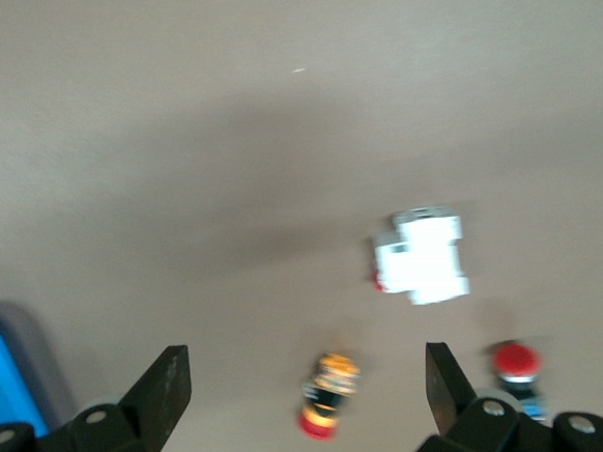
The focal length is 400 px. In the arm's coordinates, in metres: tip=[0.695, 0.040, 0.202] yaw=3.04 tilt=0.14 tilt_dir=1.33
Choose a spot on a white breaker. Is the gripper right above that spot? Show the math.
White breaker: pixel (420, 257)
Spot straight below the gripper: (323, 214)
Gap right in the image ≈ 0.082 m
Gap up in the image ≈ -0.030 m
Image right, in the arm's axes = (cos(yaw), sin(yaw)) = (cos(3.04), sin(3.04)) = (-0.995, 0.101)
Image up, in the arm's axes = (-sin(yaw), cos(yaw)) = (-0.101, -0.995)
Move = gap right × image right + gap up × image up = 0.082 × (-0.995, 0.101) + (-0.030) × (-0.101, -0.995) = (-0.079, 0.038) m
Target = tip + move = (0.695, 0.040) + (-0.079, 0.038) = (0.616, 0.078) m
Length of the move = √((-0.079)² + 0.038²) = 0.088 m
Lined up (within 0.02 m)? 0.088 ≥ 0.02, so no
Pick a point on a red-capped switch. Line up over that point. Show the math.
Red-capped switch: pixel (515, 362)
Spot straight below the gripper: (323, 214)
Gap right in the image ≈ 0.179 m
Gap up in the image ≈ -0.141 m
Image right, in the arm's axes = (cos(yaw), sin(yaw)) = (cos(3.04), sin(3.04)) = (-0.995, 0.101)
Image up, in the arm's axes = (-sin(yaw), cos(yaw)) = (-0.101, -0.995)
Move = gap right × image right + gap up × image up = 0.179 × (-0.995, 0.101) + (-0.141) × (-0.101, -0.995) = (-0.164, 0.158) m
Target = tip + move = (0.695, 0.040) + (-0.164, 0.158) = (0.531, 0.198) m
Length of the move = √((-0.164)² + 0.158²) = 0.228 m
Lined up already (within 0.02 m)? 0.228 ≥ 0.02, so no
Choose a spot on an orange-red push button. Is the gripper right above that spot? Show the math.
Orange-red push button: pixel (326, 395)
Spot straight below the gripper: (323, 214)
Gap right in the image ≈ 0.001 m
Gap up in the image ≈ -0.173 m
Image right, in the arm's axes = (cos(yaw), sin(yaw)) = (cos(3.04), sin(3.04)) = (-0.995, 0.101)
Image up, in the arm's axes = (-sin(yaw), cos(yaw)) = (-0.101, -0.995)
Move = gap right × image right + gap up × image up = 0.001 × (-0.995, 0.101) + (-0.173) × (-0.101, -0.995) = (0.016, 0.172) m
Target = tip + move = (0.695, 0.040) + (0.016, 0.172) = (0.711, 0.212) m
Length of the move = √(0.016² + 0.172²) = 0.173 m
Lined up (within 0.02 m)? 0.173 ≥ 0.02, so no
